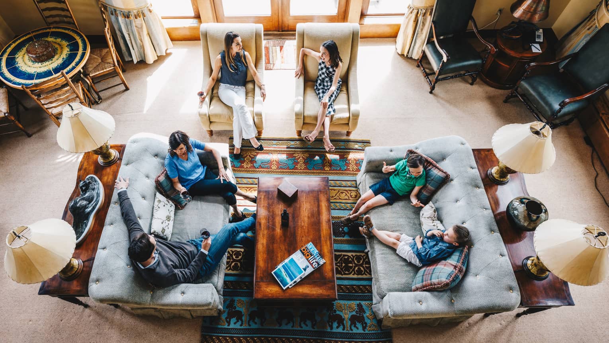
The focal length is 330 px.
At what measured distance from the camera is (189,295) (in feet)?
8.11

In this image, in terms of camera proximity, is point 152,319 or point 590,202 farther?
point 590,202

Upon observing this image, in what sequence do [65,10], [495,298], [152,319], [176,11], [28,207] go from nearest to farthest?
[495,298]
[152,319]
[28,207]
[65,10]
[176,11]

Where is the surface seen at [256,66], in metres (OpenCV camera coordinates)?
(-0.60, -1.31, 4.09)

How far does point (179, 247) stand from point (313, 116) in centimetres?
205

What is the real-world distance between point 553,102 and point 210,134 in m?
4.13

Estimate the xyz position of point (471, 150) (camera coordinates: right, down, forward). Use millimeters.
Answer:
(1600, -199, 3150)

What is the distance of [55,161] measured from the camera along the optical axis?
392cm

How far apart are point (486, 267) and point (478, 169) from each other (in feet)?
3.27

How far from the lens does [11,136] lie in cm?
412

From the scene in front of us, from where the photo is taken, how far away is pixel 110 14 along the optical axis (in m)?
4.54

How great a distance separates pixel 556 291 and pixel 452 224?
0.87 meters

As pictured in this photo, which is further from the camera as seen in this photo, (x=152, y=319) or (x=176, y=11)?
(x=176, y=11)

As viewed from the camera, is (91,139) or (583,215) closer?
(91,139)

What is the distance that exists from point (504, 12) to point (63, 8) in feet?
20.4

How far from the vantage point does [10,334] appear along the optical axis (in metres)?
2.87

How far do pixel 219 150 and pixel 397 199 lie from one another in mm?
1820

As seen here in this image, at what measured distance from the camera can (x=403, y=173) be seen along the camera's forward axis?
3084 mm

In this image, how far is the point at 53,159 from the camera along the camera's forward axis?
394cm

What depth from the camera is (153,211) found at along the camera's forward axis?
112 inches

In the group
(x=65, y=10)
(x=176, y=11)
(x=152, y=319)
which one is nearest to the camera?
(x=152, y=319)

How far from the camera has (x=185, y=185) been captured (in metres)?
3.05

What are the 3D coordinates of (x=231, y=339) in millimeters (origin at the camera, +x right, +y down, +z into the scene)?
(-628, 1449, 2836)
